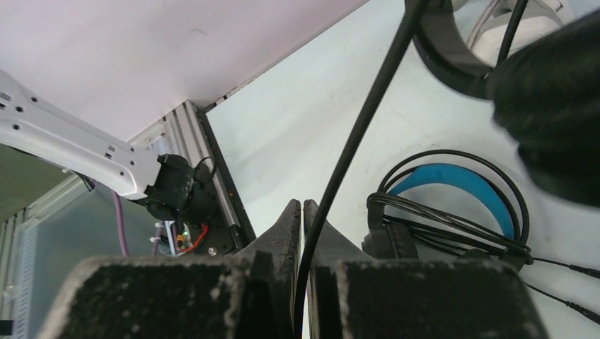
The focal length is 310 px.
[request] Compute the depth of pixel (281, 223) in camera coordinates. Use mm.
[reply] 110 millimetres
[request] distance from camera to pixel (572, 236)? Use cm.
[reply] 34.0 centimetres
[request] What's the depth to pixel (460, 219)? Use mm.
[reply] 335 millimetres
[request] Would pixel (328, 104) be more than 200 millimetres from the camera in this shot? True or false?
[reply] true
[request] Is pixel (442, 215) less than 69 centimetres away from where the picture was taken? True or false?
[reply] true
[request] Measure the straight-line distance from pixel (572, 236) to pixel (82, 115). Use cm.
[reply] 85.6 centimetres
